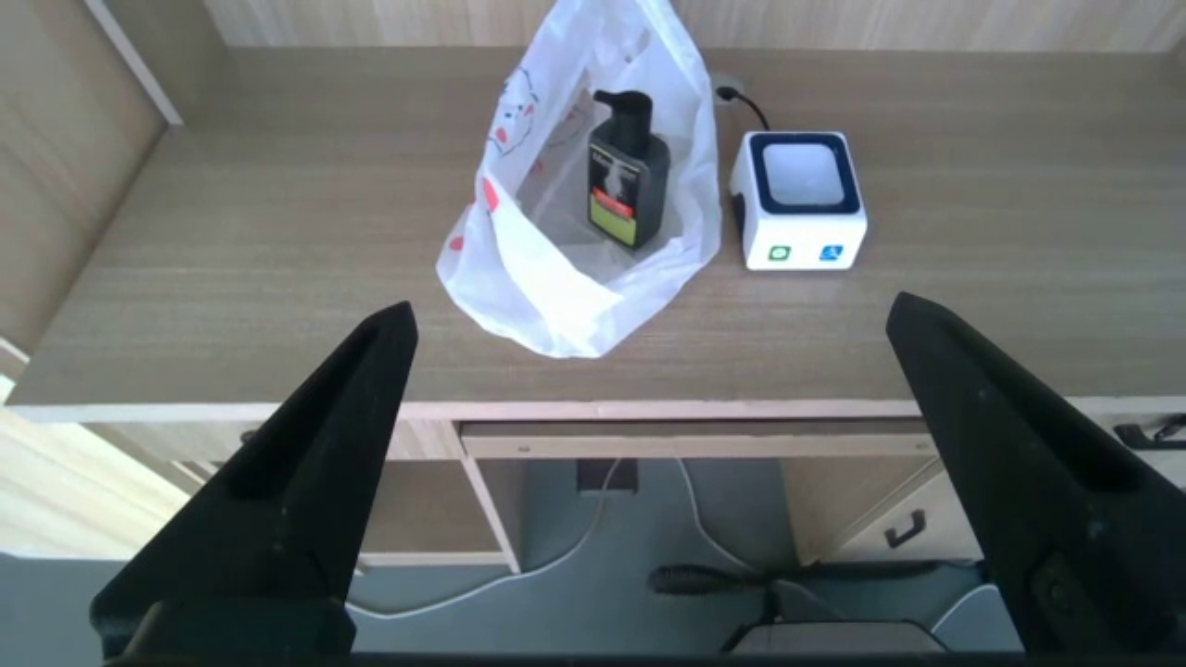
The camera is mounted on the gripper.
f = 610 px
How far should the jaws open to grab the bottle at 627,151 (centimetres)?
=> 6.1 centimetres
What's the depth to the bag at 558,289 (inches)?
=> 15.9 inches
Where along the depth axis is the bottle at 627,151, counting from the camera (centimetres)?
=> 44.5 centimetres
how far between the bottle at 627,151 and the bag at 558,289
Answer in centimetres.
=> 12.2 centimetres
